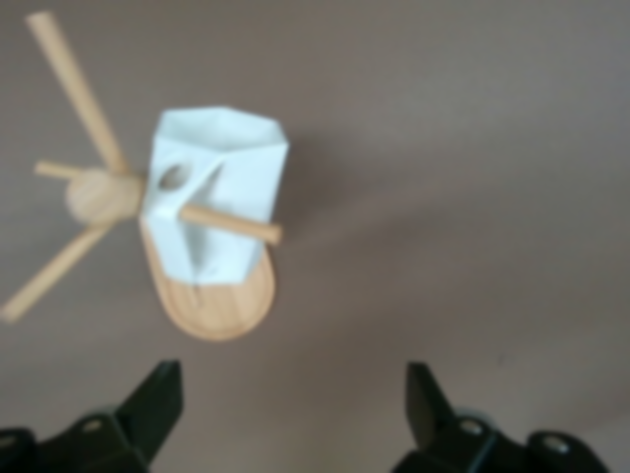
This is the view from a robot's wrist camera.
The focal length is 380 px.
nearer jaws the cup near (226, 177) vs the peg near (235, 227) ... The peg
